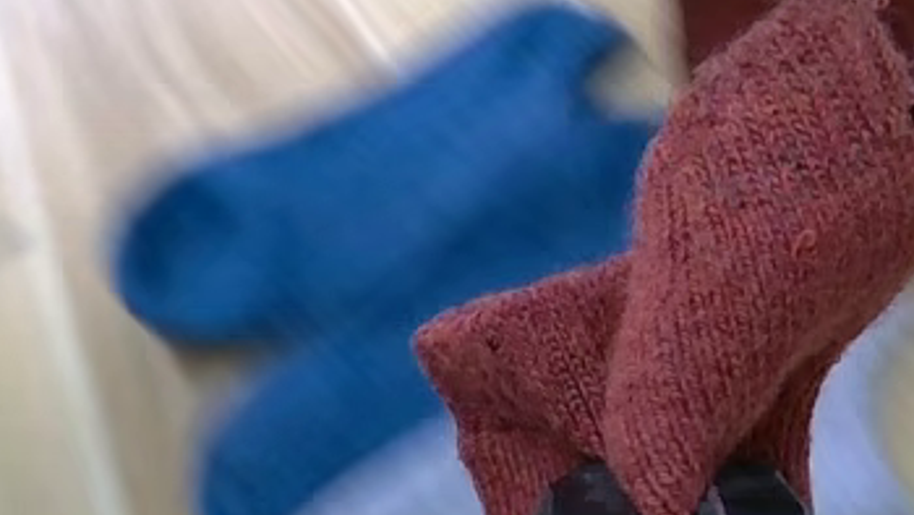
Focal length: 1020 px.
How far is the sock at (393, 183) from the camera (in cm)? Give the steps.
Physical size ≈ 15.5 cm
Endpoints: (136, 312), (585, 89)
Size in the image = sqrt((585 - 136)^2 + (312 - 89)^2) = 501 px
Distance = focal length * physical size / size in the image = 1020 * 15.5 / 501 = 31.6 cm
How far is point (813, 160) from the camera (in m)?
0.09
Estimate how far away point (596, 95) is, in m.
0.33
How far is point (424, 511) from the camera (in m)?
0.25
